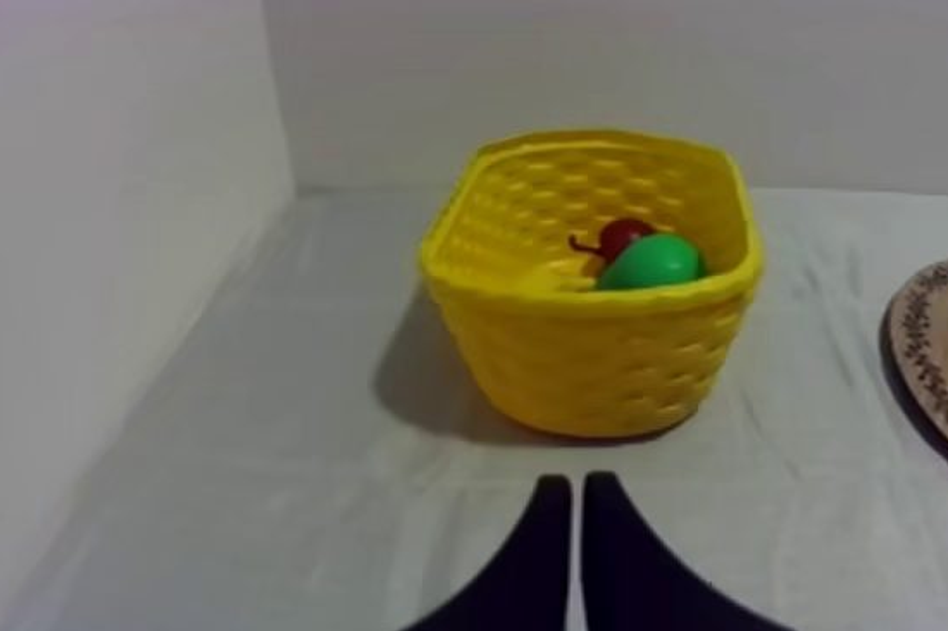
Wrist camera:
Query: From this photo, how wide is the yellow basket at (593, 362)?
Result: around 168 mm
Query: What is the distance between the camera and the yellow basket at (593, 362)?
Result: around 337 mm
